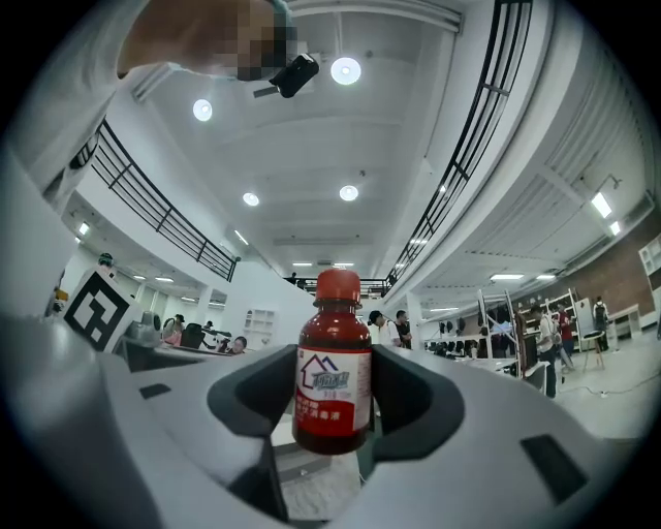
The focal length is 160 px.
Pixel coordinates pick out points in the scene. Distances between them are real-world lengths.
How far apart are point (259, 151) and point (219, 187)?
7.065ft

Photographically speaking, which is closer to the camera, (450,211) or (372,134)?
(450,211)

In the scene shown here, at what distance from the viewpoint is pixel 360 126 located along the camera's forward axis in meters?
3.129

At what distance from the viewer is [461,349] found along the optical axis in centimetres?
226.6

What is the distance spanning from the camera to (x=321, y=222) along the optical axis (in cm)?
641.6

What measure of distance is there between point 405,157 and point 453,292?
428.7cm

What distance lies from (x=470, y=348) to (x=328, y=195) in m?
5.707

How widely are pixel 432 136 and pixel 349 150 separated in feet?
7.167

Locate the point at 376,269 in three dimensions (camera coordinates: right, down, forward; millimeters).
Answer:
(2523, -22, 9041)

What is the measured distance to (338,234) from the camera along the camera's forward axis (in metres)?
7.015

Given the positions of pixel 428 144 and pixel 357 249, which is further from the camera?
pixel 357 249

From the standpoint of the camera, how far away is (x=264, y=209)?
224.72 inches

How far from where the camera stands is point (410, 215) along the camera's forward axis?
526.3 centimetres

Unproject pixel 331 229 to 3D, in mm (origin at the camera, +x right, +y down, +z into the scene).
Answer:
(-117, -1759, 6811)

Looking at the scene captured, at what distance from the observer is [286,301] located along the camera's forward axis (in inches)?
177.00

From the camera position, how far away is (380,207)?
550.6cm

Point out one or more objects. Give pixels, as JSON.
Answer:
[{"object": "small dark-red bottle", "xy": [332, 373]}]

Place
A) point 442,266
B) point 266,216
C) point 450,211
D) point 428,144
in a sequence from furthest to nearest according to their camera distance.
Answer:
point 266,216, point 428,144, point 442,266, point 450,211
